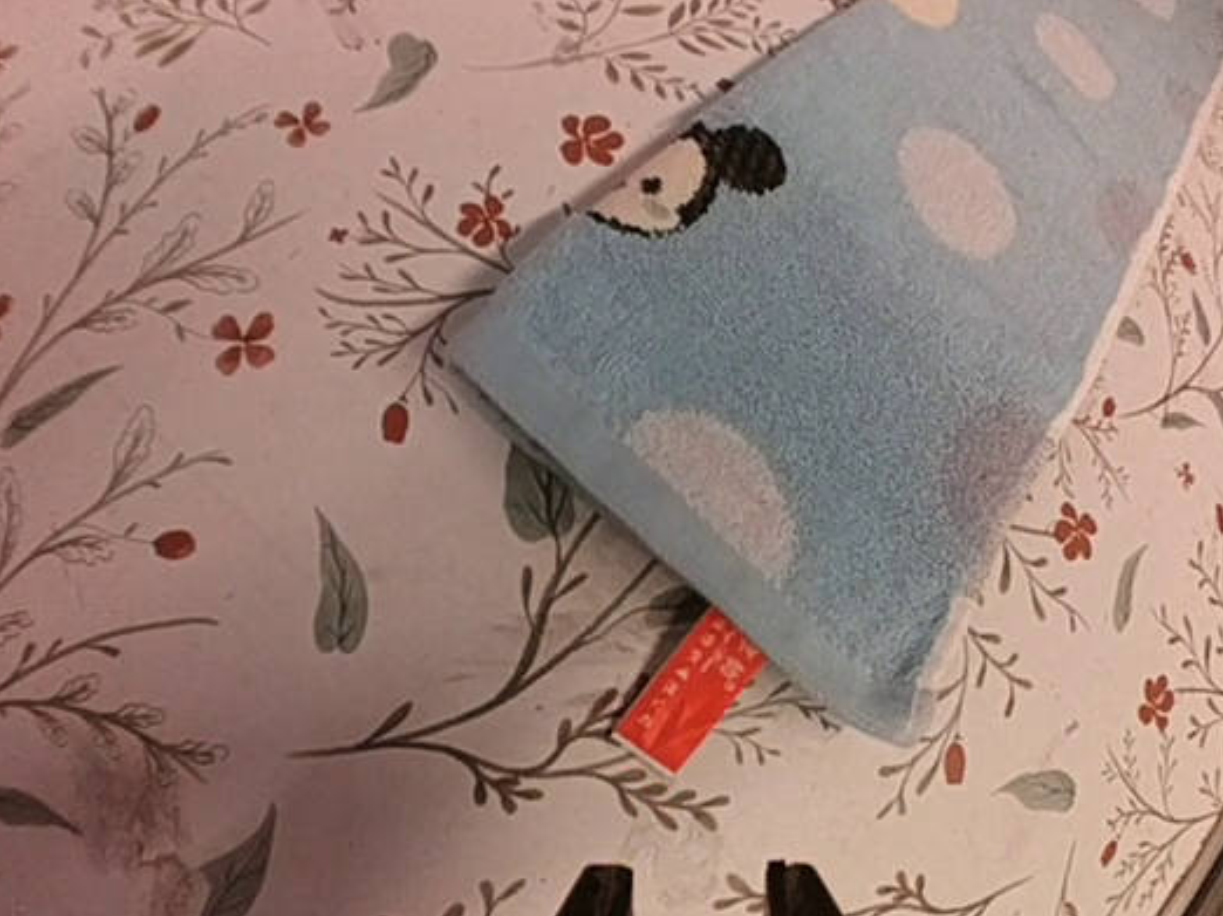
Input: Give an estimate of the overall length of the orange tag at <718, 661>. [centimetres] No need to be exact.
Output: 3 cm.
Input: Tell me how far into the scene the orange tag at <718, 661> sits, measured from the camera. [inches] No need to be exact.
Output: 6 in.
